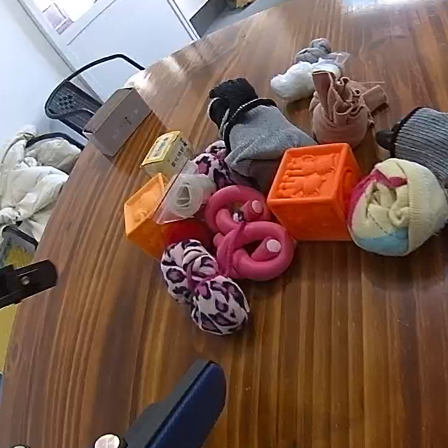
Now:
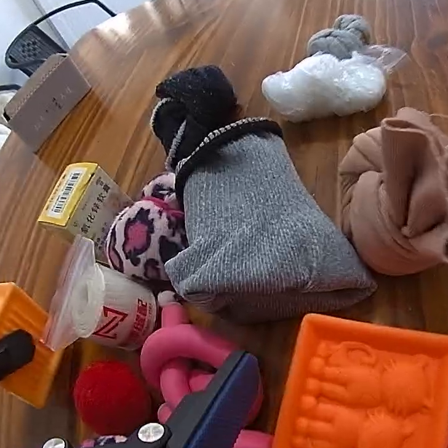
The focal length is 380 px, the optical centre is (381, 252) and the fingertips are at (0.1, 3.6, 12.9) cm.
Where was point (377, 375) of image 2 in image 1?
[314, 163]
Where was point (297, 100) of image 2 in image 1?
[290, 87]
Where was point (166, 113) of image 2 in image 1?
[217, 105]
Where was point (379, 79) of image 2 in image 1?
[335, 70]
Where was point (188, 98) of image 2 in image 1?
[229, 95]
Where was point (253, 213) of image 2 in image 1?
[265, 131]
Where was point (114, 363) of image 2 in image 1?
[190, 224]
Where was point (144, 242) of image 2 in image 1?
[205, 170]
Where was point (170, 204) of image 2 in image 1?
[219, 155]
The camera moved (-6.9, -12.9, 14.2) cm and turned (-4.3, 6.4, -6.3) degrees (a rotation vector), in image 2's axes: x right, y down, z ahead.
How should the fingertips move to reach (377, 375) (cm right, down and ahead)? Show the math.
Match in image 1: (314, 163)
Lens distortion: small
Corrected for the turn = (314, 163) rotated by (4.3, -6.4, 6.3) degrees = (280, 120)
Parallax in y = 120 − 375 = -255 px
Pixels from centre = 120 − 252 = -132 px
Depth = (focal length × move down − pixels from centre × move ahead) ÷ parallax = (380 × (-12.9) − (-132) × 14.2) ÷ (-255) = (-4902 − (-1874.4)) ÷ (-255) = -3027.6 ÷ (-255) = 11.9 cm
Right of the camera ≈ -0.1 cm
Down from the camera ≈ 4.0 cm
From the fingertips = (right, down, depth) − fingertips = (-0.1, 4.0, 11.9) − (0.1, 3.6, 12.9) = (-0.2, 0.4, -1.0) cm
Is that point where the fingertips would close? yes
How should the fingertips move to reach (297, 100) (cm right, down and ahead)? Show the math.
Match in image 1: (290, 87)
Lens distortion: too large to triangulate
Depth by eye ≈ 21.3 cm
Right of the camera ≈ -5.1 cm
Down from the camera ≈ -9.2 cm
From the fingertips = (right, down, depth) − fingertips = (-5.1, -9.2, 21.3) − (0.1, 3.6, 12.9) = (-5.2, -12.8, 8.4) cm
Is that point where the fingertips would close? no
